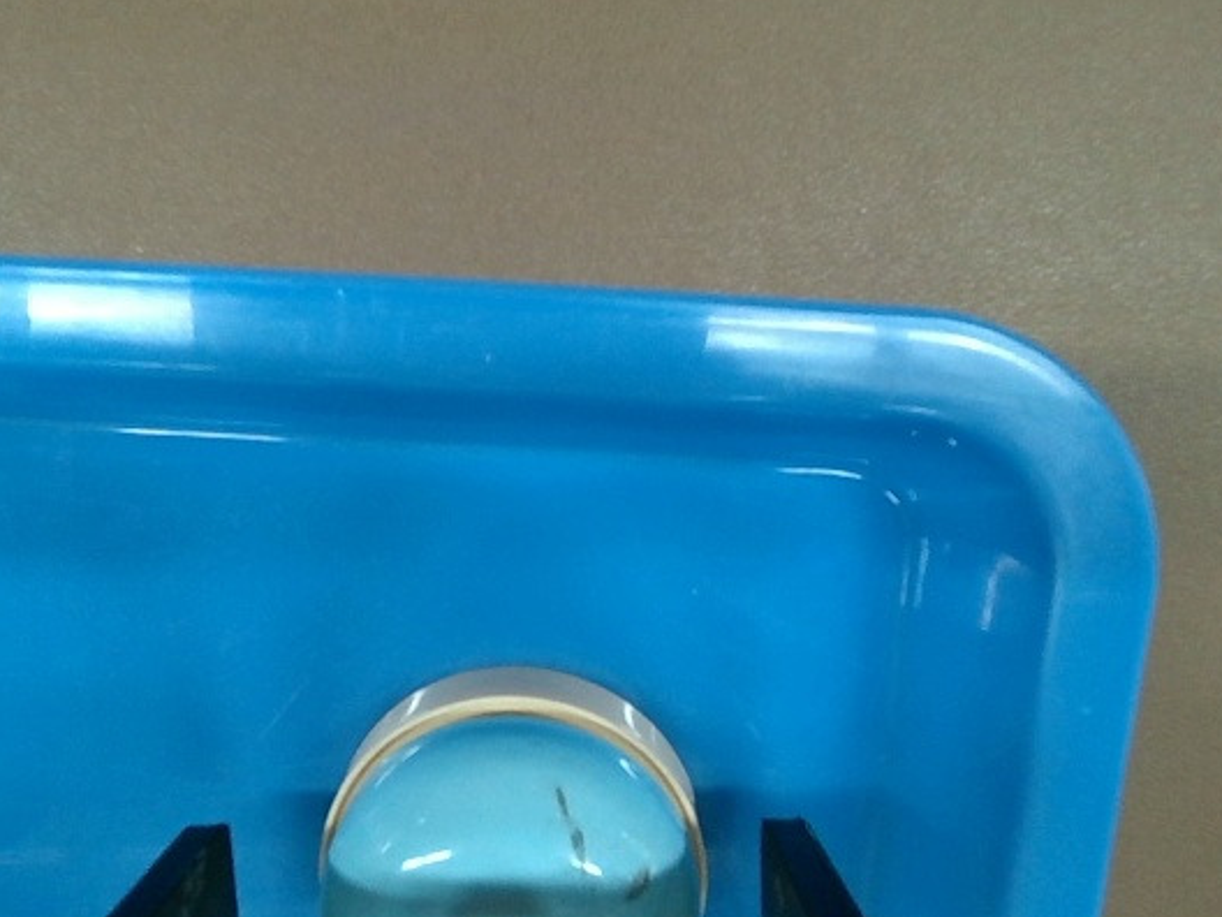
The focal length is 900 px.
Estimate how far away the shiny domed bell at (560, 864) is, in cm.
13.5
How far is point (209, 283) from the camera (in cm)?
11.2
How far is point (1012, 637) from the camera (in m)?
0.13
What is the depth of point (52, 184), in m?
0.14
